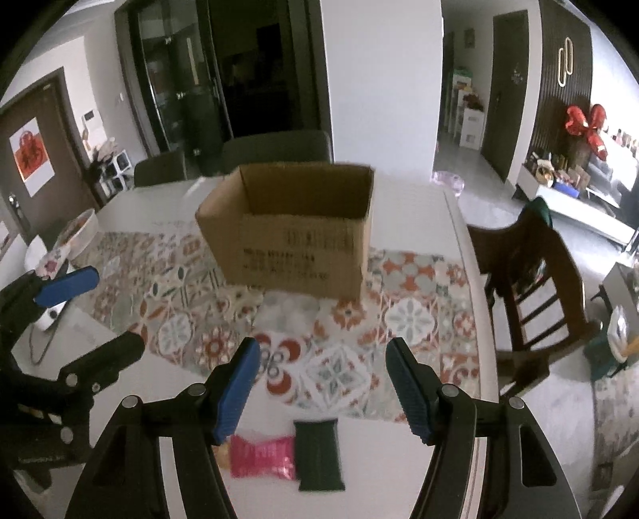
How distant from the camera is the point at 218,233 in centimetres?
31.0

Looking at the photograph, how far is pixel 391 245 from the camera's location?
43.6 cm

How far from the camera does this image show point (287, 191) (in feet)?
1.315

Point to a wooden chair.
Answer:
(563, 274)

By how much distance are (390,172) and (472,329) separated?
1.258 metres

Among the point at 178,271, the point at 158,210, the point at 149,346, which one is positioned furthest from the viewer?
the point at 158,210

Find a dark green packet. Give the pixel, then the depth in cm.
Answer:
(317, 455), 22.0 cm

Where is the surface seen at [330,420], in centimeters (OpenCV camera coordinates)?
(0.8, 16.5, 24.6)

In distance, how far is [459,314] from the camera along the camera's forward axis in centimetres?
33.1

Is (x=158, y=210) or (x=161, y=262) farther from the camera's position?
(x=158, y=210)

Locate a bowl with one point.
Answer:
(78,231)

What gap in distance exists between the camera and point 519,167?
5.422 ft

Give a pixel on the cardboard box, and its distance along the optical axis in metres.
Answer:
[295, 236], 0.282 metres

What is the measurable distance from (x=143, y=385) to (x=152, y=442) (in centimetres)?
34.7

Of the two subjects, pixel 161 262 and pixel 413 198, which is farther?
pixel 413 198

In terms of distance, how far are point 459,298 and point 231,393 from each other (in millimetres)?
368

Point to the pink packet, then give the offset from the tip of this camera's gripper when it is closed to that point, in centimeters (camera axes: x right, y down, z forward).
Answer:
(262, 455), offset (-6.8, 16.2, 8.2)

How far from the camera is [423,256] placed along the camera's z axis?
414 mm

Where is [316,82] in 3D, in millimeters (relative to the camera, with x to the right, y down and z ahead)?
(-35, -1026, 1017)

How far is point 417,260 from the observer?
1.345ft

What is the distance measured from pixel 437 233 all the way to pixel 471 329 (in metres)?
0.216

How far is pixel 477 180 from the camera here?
2.054 meters
